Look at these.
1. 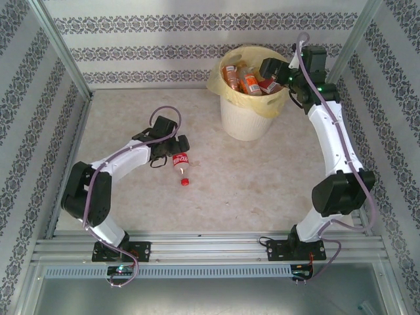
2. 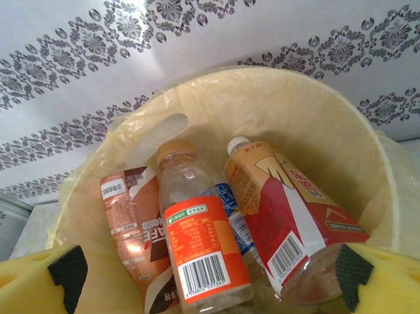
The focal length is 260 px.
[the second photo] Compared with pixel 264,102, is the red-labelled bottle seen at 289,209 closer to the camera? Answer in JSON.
{"result": true}

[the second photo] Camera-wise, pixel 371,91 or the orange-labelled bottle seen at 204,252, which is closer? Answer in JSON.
{"result": "orange-labelled bottle seen at 204,252"}

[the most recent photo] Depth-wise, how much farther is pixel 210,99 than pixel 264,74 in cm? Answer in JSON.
{"result_cm": 4.8}

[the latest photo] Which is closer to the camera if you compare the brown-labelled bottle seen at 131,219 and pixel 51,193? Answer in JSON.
{"result": "brown-labelled bottle seen at 131,219"}

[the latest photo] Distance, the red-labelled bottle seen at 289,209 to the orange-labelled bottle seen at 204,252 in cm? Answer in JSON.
{"result_cm": 7.0}

